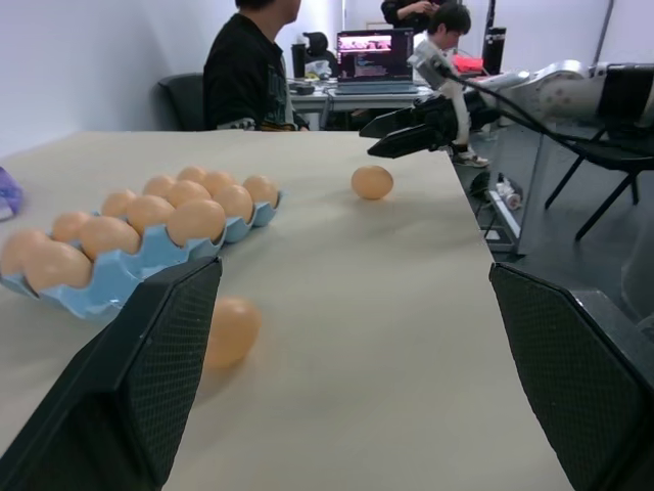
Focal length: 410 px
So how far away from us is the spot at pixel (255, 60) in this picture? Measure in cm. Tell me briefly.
Looks like 105.9 centimetres.
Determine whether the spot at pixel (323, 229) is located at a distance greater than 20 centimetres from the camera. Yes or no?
yes
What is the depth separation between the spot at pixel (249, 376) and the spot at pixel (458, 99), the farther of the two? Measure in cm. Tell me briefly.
The gap is 19.9 centimetres.
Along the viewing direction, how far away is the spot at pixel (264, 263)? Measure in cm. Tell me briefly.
Close to 34.4 centimetres.
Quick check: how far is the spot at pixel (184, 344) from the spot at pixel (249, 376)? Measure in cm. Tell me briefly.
roughly 15.5 centimetres
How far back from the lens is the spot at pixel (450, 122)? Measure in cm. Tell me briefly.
I'd say 42.6 centimetres.
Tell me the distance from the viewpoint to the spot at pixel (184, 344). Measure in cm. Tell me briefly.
Depth: 7.7 centimetres.
